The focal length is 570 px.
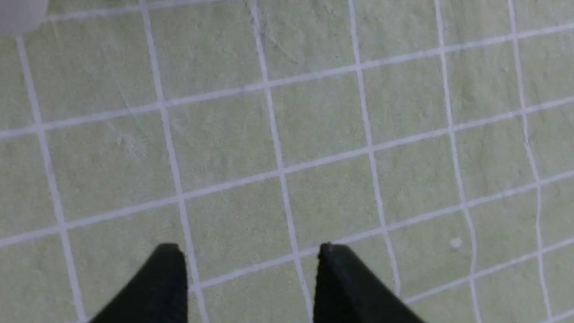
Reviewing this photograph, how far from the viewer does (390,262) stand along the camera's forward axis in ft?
0.94

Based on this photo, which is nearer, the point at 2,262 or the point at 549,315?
the point at 2,262

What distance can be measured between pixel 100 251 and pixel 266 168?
78 mm

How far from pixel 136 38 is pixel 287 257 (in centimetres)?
11.7

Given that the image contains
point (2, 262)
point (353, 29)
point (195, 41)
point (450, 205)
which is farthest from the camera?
point (450, 205)

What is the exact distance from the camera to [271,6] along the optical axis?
25.0 centimetres

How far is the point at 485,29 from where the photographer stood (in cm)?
30.2

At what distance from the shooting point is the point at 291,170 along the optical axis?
0.26 m

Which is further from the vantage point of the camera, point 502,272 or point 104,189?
point 502,272

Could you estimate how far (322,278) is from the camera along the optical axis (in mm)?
109

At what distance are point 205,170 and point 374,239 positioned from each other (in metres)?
0.09

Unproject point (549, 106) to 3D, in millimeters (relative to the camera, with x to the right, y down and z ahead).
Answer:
(142, -30, 325)

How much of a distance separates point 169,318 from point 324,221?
7.12 inches

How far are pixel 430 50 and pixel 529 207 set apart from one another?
4.16 inches

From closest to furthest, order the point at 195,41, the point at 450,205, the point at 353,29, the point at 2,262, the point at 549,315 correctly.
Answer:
1. the point at 2,262
2. the point at 195,41
3. the point at 353,29
4. the point at 450,205
5. the point at 549,315

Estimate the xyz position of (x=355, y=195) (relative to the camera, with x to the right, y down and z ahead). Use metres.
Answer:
(0.032, 0.016, 0.277)

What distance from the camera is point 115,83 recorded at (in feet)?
0.73

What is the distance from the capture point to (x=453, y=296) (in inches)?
12.03

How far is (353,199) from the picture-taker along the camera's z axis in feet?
0.91

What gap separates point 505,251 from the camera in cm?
31.9

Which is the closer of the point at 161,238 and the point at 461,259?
the point at 161,238

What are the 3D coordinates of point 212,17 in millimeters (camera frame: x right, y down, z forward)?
(-31, -60, 238)

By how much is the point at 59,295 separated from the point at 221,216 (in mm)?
72
